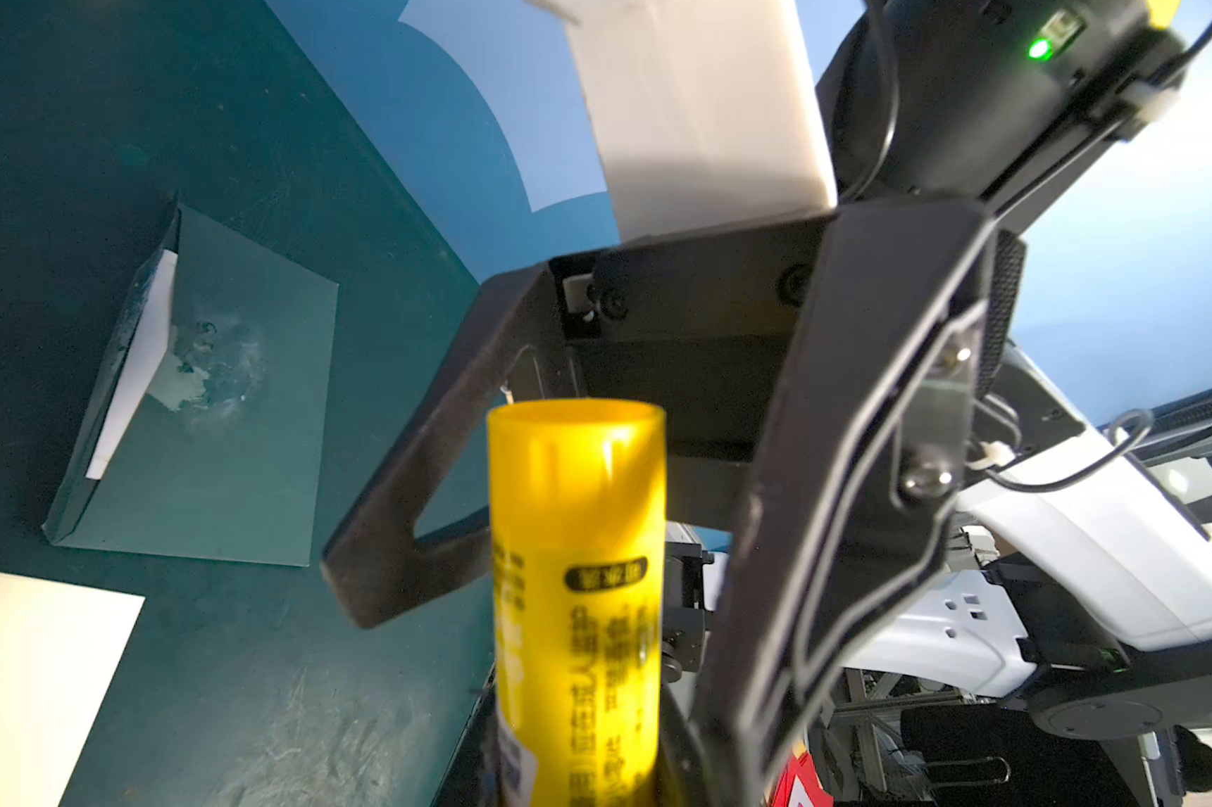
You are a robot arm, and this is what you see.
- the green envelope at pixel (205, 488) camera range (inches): 10.2
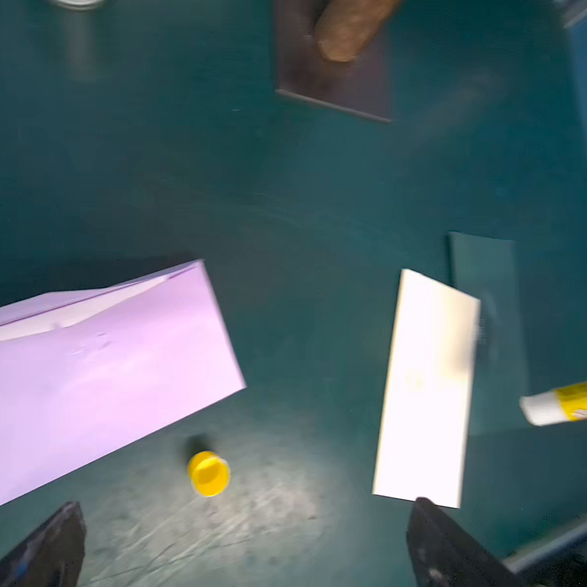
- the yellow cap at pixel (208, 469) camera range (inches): 9.7
